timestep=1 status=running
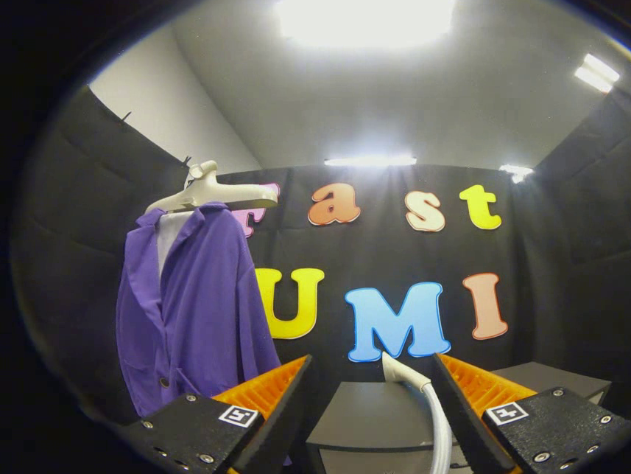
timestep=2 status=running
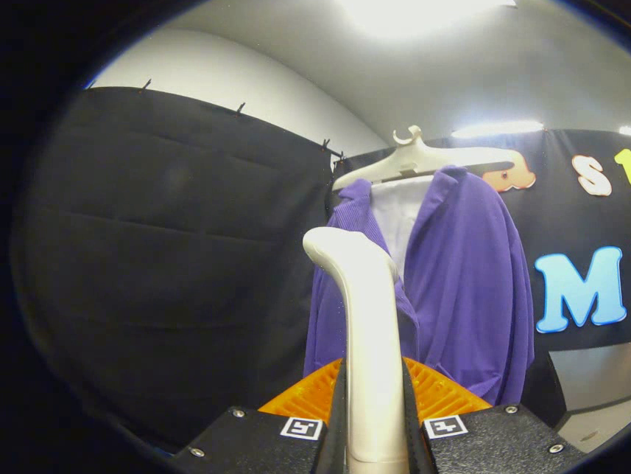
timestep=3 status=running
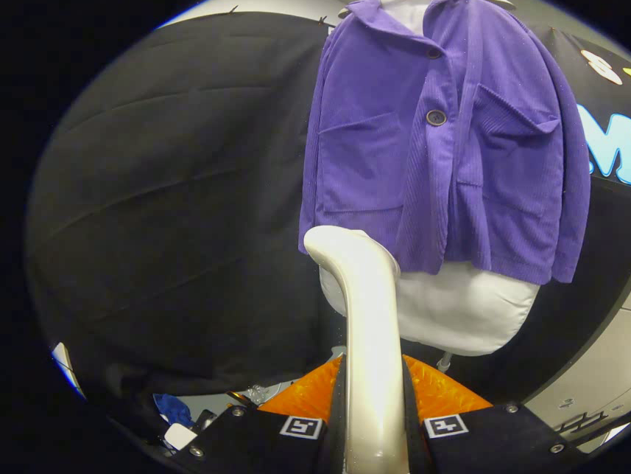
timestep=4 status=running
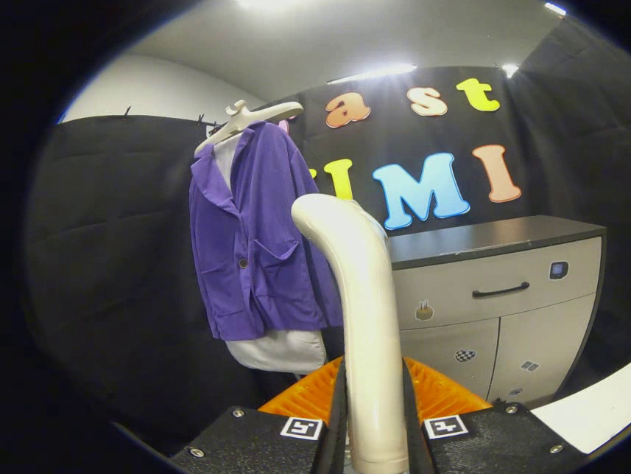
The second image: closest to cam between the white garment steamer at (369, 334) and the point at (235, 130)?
white garment steamer at (369, 334)
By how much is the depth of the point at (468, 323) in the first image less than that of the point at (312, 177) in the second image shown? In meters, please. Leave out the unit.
0.633
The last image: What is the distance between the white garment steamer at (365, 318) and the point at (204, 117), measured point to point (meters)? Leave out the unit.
1.872
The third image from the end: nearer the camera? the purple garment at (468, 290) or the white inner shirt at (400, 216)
purple garment
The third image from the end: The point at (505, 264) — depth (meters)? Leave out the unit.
0.245
